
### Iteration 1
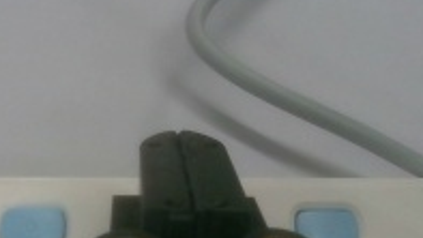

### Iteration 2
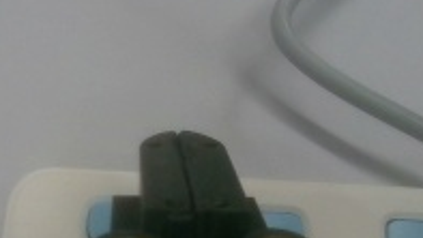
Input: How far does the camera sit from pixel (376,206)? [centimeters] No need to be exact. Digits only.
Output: 14
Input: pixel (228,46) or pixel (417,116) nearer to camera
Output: pixel (417,116)
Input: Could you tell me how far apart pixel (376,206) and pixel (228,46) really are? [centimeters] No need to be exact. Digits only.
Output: 8
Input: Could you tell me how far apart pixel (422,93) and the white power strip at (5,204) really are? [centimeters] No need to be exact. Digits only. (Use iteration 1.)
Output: 17
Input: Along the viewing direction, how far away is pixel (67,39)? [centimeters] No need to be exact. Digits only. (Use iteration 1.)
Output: 18
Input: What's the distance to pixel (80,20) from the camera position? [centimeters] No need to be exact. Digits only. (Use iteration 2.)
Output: 18
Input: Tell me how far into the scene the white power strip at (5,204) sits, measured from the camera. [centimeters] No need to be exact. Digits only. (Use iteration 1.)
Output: 12
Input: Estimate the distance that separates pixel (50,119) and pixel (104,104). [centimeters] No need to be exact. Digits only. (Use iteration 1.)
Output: 2
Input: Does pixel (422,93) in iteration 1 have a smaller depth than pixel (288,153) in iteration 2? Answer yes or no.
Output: No.
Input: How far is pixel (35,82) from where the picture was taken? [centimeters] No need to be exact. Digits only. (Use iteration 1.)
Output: 17
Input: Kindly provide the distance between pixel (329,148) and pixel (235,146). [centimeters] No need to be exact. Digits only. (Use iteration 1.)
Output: 4
